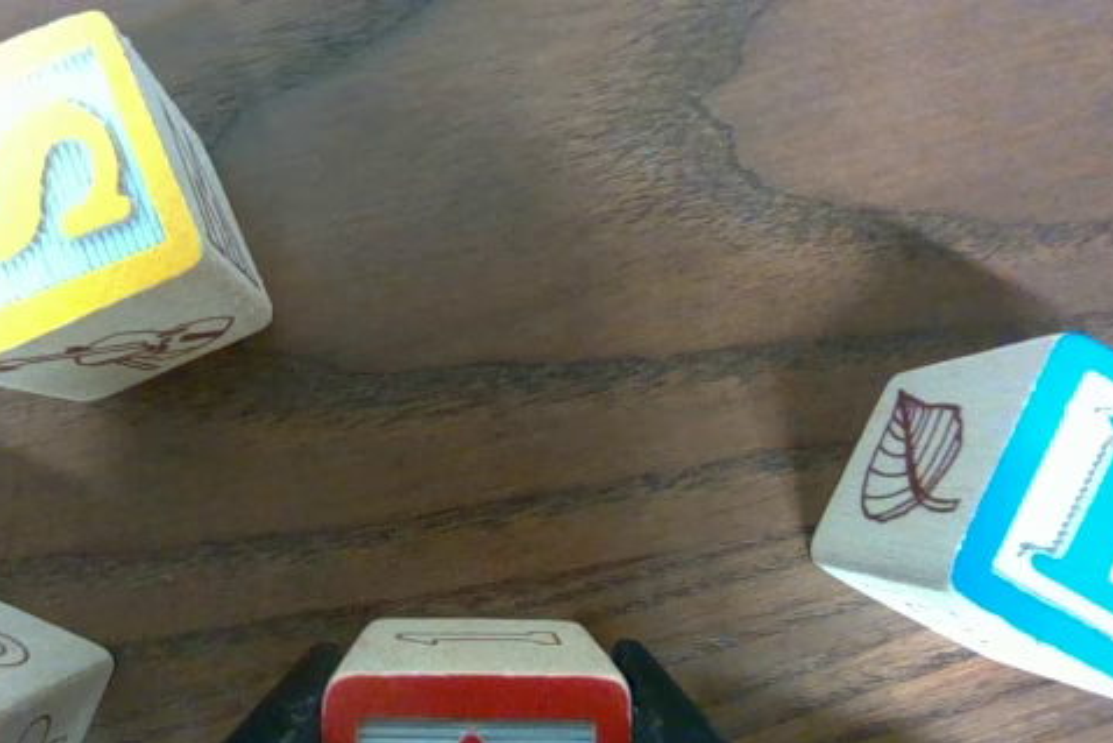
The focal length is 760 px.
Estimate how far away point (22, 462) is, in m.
0.103
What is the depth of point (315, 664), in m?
0.087
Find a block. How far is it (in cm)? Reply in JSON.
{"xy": [52, 222], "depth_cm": 7.5}
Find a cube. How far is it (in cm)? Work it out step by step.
Position in the image: (476, 706)
Edges: (322, 729), (629, 729)
Apparent span = 629 − 322 = 307 px
Actual span ≈ 2.9 cm
Depth = focal length × actual span / apparent span = 760 × 2.9 / 307 = 7.2 cm
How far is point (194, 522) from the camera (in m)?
0.102
